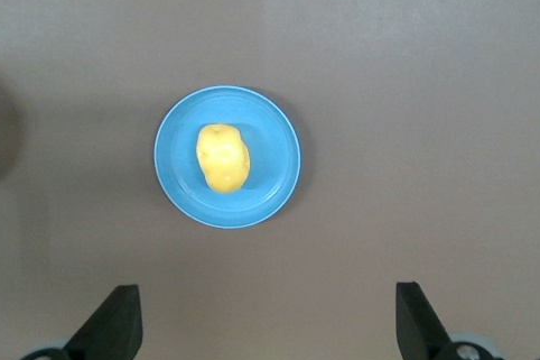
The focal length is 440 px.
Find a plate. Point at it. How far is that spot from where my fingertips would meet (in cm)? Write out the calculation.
Where the fingertips would meet: at (268, 291), depth ~ 16.4 cm
Plate: at (268, 134), depth ~ 59.3 cm
Forward = object depth - fingertip depth = 59.3 - 16.4 = 42.9 cm
Right of the fingertips ~ -2.9 cm
Down from the fingertips ~ -5.8 cm
Distance = sqrt(forward**2 + right**2 + down**2) = sqrt(42.9**2 + (-2.9)**2 + (-5.8)**2) = 43.4 cm
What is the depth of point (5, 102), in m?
0.605
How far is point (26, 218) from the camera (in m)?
0.639
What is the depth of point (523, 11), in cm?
56.1
